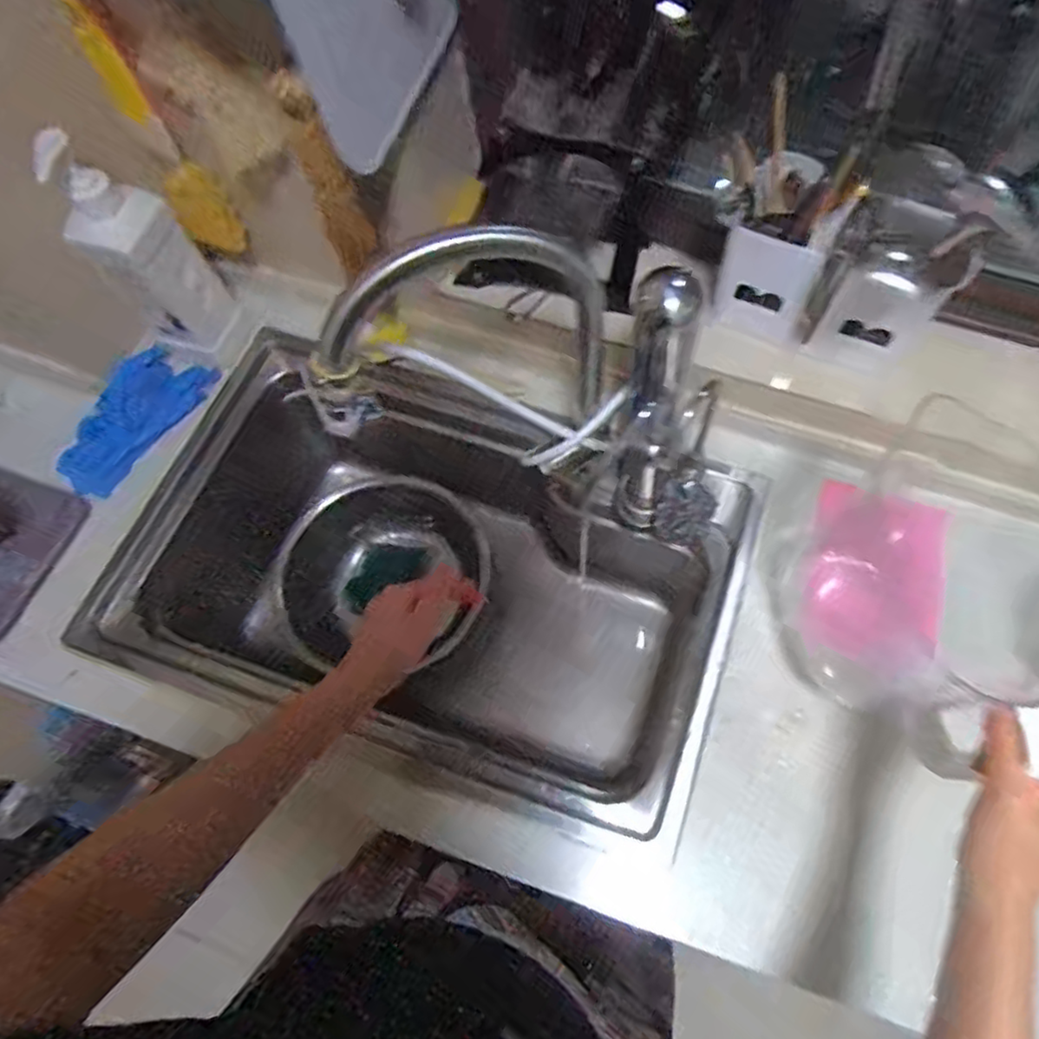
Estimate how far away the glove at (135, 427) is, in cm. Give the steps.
Endpoints: (200, 364), (74, 491)
Real size ~ 20.8 cm
Apparent size = sqrt((200 - 74)**2 + (491 - 364)**2) = 179 px
Focal length ~ 660 px
Distance from the camera = focal length * real size / apparent size = 660 * 20.8 / 179 = 76.7 cm
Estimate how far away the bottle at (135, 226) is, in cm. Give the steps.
Endpoints: (32, 140), (232, 331)
Real size ~ 29.3 cm
Apparent size = sqrt((232 - 32)**2 + (331 - 140)**2) = 277 px
Distance from the camera = focal length * real size / apparent size = 660 * 29.3 / 277 = 69.8 cm
